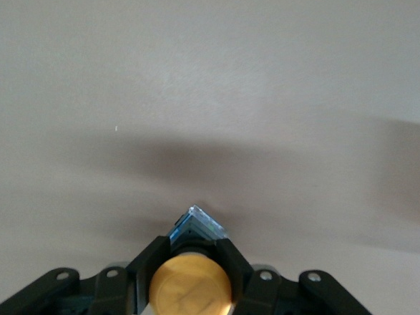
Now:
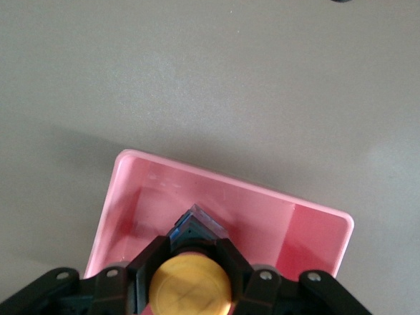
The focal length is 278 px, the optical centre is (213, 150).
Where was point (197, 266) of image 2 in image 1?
moved
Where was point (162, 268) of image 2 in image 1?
moved
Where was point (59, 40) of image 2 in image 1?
[388, 37]
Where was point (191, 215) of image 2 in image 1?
moved
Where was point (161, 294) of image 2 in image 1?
moved
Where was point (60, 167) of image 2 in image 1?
[393, 157]
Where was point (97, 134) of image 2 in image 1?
out of view
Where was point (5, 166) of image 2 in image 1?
[345, 162]
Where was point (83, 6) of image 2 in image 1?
[410, 0]
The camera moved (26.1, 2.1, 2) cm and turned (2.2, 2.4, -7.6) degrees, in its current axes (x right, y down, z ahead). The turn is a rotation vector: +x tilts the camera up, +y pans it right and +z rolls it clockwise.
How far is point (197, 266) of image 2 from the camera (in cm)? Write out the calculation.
Match in image 1: it moved, so can't triangulate
Depth ~ 12.3 cm
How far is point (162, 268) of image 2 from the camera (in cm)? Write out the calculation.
Match in image 1: it moved, so can't triangulate
Depth ~ 12.5 cm
